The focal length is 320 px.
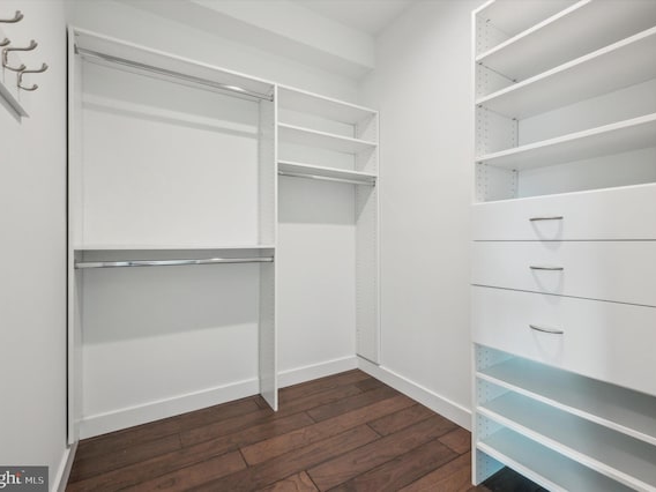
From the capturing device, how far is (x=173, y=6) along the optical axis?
1.99 m

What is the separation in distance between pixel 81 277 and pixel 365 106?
2345 mm

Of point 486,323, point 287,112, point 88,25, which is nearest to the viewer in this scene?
point 486,323

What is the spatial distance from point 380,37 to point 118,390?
121 inches

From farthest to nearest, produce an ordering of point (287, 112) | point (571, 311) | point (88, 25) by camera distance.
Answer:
point (287, 112), point (88, 25), point (571, 311)

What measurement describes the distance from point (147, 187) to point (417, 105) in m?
1.84

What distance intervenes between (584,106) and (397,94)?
1.26 metres

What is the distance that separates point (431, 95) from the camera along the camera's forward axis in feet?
6.88

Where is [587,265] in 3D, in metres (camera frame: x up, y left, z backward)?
(-0.06, -0.87, -1.05)

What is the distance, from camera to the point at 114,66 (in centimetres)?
189

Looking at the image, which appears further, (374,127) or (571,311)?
(374,127)

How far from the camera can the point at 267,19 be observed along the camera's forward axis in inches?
84.9

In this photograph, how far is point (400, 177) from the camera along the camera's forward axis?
236cm

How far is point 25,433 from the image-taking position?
1032mm

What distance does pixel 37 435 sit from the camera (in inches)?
44.8

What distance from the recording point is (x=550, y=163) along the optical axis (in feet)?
4.95

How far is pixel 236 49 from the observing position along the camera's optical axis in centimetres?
229

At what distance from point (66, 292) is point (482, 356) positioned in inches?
77.7

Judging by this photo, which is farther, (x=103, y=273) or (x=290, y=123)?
(x=290, y=123)

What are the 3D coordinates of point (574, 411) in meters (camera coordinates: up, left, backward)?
(-0.58, -0.87, -1.10)

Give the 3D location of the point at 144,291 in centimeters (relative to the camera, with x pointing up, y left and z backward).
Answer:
(-28, 112, -203)

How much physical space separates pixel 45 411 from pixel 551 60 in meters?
2.52

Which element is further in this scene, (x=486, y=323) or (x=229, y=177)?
(x=229, y=177)
